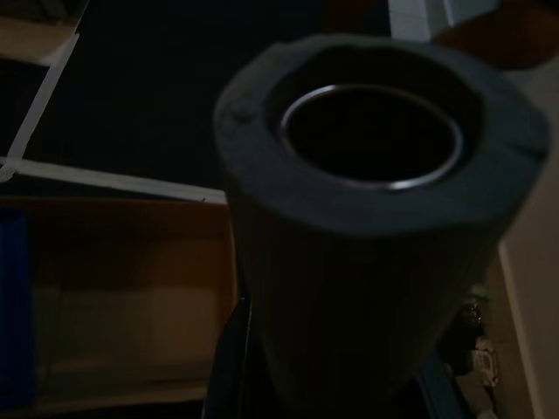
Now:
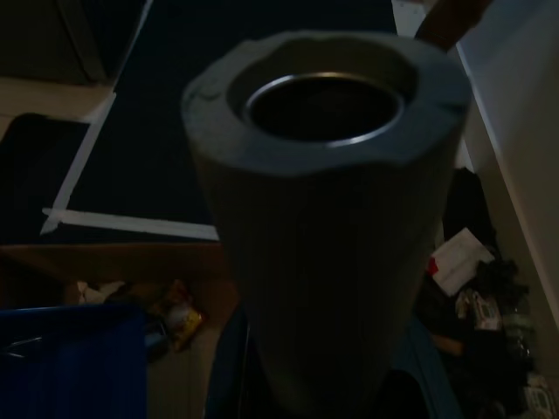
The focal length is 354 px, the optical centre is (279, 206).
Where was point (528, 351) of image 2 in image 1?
[480, 318]
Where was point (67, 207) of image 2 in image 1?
[23, 156]
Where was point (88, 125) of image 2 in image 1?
[47, 68]
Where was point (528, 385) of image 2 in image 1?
[476, 348]
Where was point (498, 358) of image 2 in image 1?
[452, 324]
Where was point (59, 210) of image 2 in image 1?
[14, 160]
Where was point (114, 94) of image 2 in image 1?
[77, 35]
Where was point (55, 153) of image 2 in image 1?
[9, 96]
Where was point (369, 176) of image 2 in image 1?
on the gripper
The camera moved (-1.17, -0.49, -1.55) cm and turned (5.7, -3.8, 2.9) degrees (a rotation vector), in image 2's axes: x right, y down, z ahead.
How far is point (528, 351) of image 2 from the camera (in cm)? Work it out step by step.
Same point in image 1: (480, 318)
Lens distortion: small
With the camera's turn undone = (480, 318) rotated by (-5.7, 3.8, -2.9) degrees = (528, 352)
Disparity in y = 352 - 351 = 1 px, too small to triangulate
Estimated depth ≈ 75.3 cm
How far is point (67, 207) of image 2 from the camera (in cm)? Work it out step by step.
Same point in image 1: (23, 156)
Lens distortion: small
With the camera's turn undone = (23, 156) rotated by (-5.7, 3.8, -2.9) degrees = (58, 205)
Disparity in x = 58 - 67 = -9 px, too small to triangulate
Estimated depth ≈ 79.3 cm
